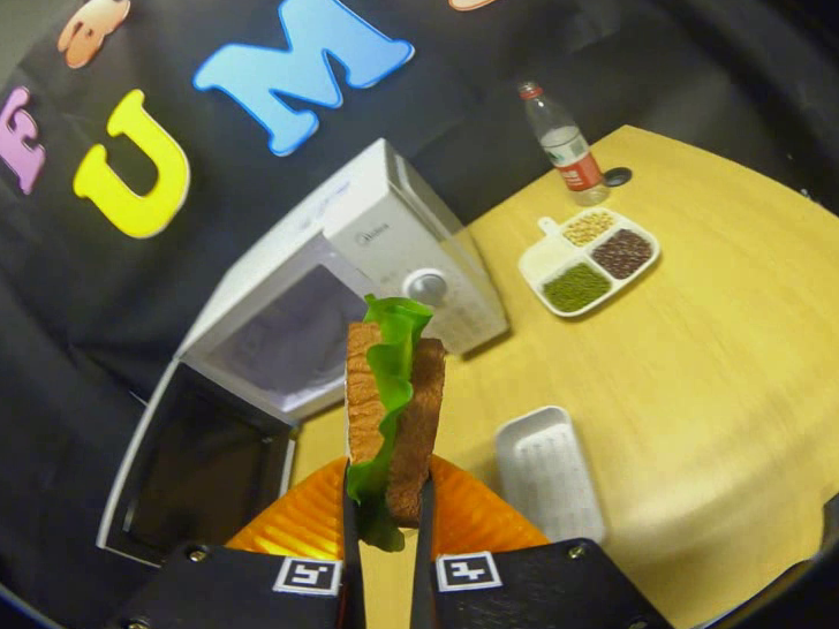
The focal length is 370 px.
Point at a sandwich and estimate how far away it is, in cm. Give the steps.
Position in the image: (393, 361)
Opposite edges: (347, 421), (437, 426)
Apparent span = sqrt((437 - 347)^2 + (426 - 421)^2) = 90 px
Real span ≈ 2.9 cm
Distance from the camera = focal length * real span / apparent span = 370 * 2.9 / 90 = 11.9 cm
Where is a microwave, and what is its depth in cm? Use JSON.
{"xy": [372, 236], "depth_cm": 33.4}
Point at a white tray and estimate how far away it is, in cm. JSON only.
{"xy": [551, 254], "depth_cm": 44.6}
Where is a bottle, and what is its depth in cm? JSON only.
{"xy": [551, 121], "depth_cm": 38.8}
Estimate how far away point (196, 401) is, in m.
0.503
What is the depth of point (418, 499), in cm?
9.9
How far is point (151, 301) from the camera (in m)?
0.757
